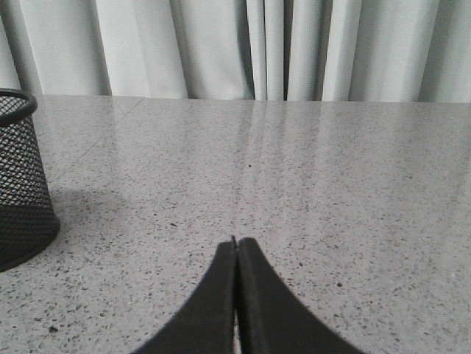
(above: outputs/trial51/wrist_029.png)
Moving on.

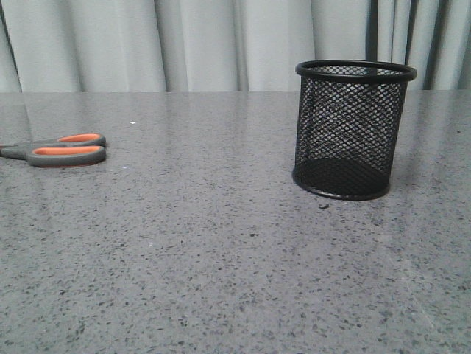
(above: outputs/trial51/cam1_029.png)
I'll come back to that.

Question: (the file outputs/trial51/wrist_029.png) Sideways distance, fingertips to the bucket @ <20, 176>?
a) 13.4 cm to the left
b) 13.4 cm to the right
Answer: a

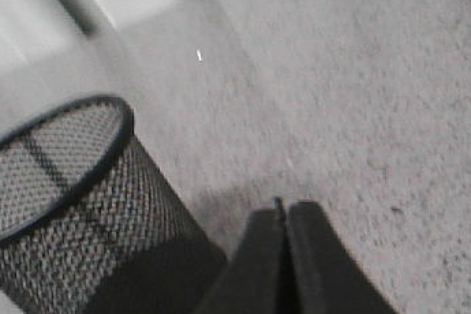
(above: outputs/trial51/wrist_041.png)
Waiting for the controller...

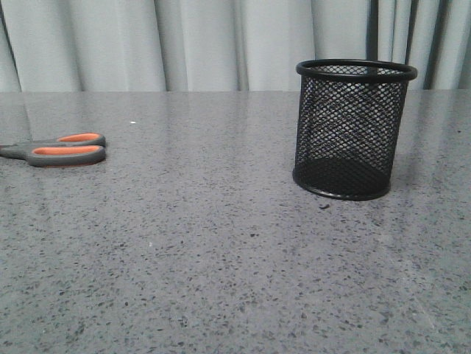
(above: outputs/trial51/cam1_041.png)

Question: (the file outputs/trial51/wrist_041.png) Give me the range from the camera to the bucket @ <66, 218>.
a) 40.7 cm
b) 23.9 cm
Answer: b

